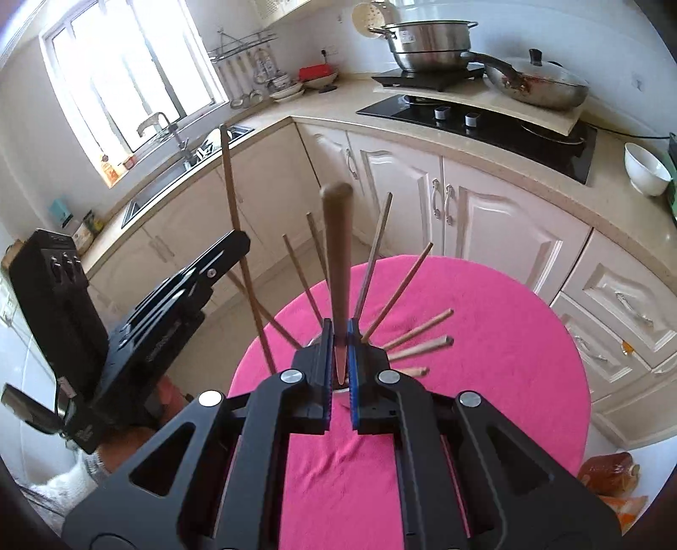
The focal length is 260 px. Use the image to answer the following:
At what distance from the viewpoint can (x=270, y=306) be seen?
133.0 cm

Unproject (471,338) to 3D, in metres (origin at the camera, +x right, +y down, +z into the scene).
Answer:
(0.186, 0.110, 0.329)

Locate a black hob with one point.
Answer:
[478,123]

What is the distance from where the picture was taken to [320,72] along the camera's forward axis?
4.177ft

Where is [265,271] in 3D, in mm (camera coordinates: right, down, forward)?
(-417, 59, 1419)

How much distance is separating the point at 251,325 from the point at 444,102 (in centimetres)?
130.4

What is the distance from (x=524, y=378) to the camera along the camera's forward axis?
0.26 meters

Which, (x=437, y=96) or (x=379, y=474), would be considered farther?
(x=437, y=96)

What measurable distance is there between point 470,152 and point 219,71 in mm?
1458

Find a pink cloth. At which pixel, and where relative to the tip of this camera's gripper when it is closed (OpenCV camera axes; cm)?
[487,339], offset (20.7, 7.4, 19.0)

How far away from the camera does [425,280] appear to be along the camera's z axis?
415mm

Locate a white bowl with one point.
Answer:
[645,169]

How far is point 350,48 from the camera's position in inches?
44.49

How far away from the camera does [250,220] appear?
1207 mm

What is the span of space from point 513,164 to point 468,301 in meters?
0.30

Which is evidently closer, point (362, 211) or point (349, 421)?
point (349, 421)

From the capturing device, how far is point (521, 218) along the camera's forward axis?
1.558 ft

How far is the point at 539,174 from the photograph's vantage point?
15.14 inches

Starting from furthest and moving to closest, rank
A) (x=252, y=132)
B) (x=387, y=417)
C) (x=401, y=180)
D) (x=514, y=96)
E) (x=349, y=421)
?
(x=252, y=132) > (x=401, y=180) > (x=514, y=96) > (x=349, y=421) > (x=387, y=417)

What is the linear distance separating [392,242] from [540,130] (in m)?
0.76
